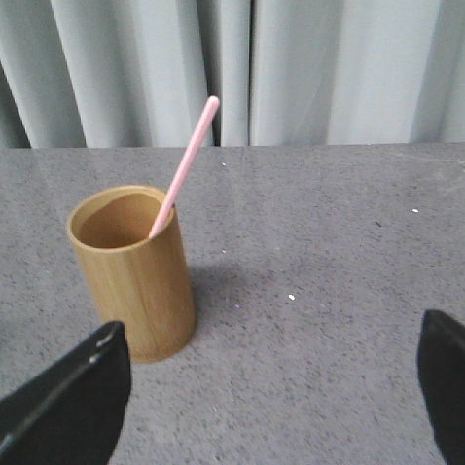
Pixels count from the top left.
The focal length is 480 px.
[request] What camera-frame translation would place the pale pink chopstick @ [211, 105] exactly where the bamboo cup @ [135, 274] is (left/right, up/down, forward/back)? (in millimetres) A rough figure will do. Positive means right and down and forward. Format: JSON
[reply] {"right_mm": -57, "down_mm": 118, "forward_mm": 18}
[request] Quick check: is the bamboo cup less than 52 mm wide? Format: JSON
[reply] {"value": false}
